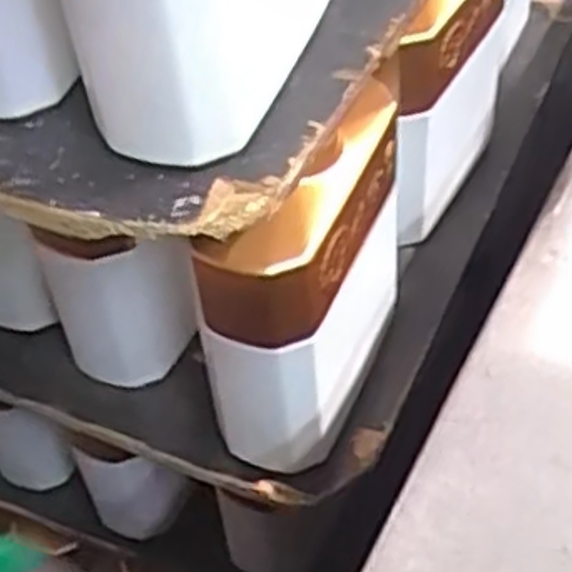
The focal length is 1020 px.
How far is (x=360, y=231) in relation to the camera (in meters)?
0.388

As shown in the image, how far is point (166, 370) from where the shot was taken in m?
0.471

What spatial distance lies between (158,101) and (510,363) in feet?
0.461

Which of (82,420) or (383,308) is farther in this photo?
(82,420)

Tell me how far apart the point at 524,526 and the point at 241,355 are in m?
0.134

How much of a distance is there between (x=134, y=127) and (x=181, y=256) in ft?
0.298

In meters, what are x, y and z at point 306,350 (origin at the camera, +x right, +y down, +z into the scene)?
(0.008, 0.024, 0.386)

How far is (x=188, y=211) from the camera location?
30.3 centimetres

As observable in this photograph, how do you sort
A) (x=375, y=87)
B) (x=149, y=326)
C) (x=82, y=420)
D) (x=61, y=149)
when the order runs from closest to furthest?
(x=61, y=149) → (x=375, y=87) → (x=149, y=326) → (x=82, y=420)

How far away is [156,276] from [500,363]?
0.493ft

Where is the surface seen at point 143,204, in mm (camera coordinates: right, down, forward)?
(-43, -24, 307)

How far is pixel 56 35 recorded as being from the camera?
300 mm

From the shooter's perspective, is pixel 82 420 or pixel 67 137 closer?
pixel 67 137

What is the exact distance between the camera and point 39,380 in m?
0.521

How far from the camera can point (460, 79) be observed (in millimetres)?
463

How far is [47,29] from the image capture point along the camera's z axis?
0.300 metres

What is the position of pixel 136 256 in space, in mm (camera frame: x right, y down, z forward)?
(-60, -12, 410)

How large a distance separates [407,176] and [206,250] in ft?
0.522

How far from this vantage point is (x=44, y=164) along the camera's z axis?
1.067 ft

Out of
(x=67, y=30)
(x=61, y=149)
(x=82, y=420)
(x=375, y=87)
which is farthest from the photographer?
(x=82, y=420)

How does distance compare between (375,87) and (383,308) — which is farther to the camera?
(383,308)

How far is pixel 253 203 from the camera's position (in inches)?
12.14

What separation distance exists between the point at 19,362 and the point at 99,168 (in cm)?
22.8
